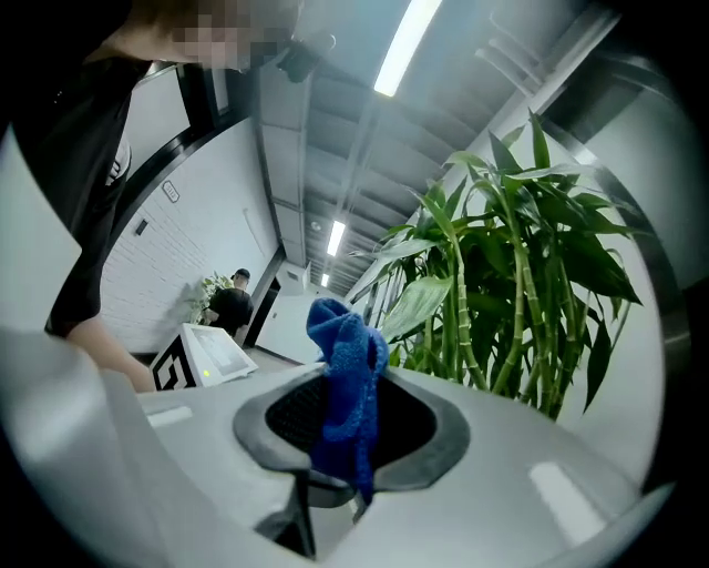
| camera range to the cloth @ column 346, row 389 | 0.08 meters. |
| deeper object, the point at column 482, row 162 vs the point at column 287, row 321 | The point at column 287, row 321. |
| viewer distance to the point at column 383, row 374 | 0.08 meters. |
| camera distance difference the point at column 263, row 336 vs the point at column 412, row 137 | 3.55 meters. |
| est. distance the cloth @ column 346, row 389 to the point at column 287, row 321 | 5.79 meters. |
